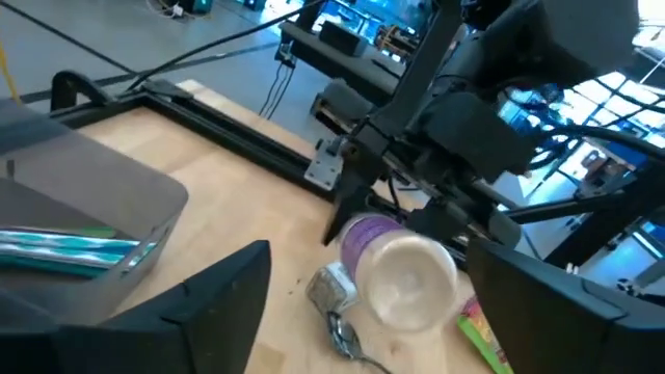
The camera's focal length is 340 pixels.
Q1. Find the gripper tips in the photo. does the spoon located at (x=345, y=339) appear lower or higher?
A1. lower

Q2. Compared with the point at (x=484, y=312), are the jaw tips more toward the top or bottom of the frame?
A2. top

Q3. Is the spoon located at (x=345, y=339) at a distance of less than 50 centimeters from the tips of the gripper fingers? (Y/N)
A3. Y

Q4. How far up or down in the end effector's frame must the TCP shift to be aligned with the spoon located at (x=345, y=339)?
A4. 20.4 centimeters down

